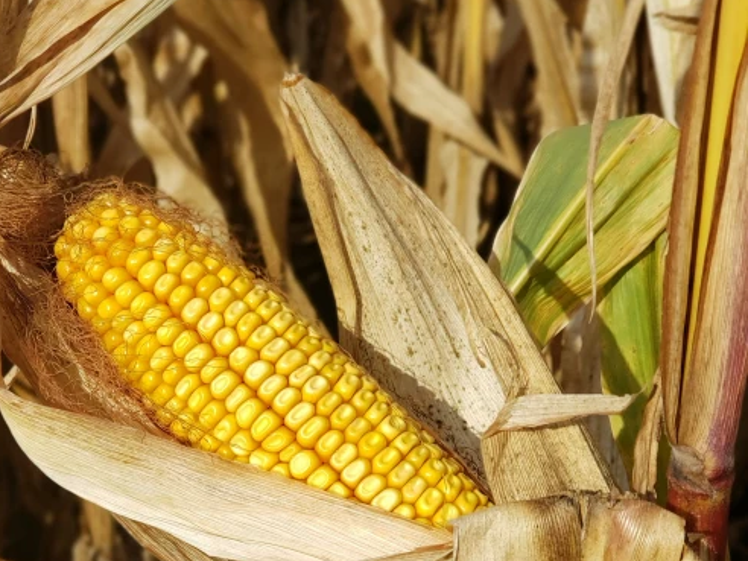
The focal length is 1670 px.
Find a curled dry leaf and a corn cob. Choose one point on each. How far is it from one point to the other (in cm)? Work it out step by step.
Curled dry leaf: pixel (204, 494), depth ≈ 53.8 cm
Corn cob: pixel (247, 367), depth ≈ 55.3 cm
Gap across the image ≈ 4.3 cm
Depth gap = 55.3 - 53.8 = 1.5 cm
Straight-line distance = √(gap across the image² + depth gap²) = √(4.3² + 1.5²) = 4.6 cm
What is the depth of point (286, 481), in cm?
53.9
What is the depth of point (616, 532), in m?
0.49
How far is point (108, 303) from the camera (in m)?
0.56
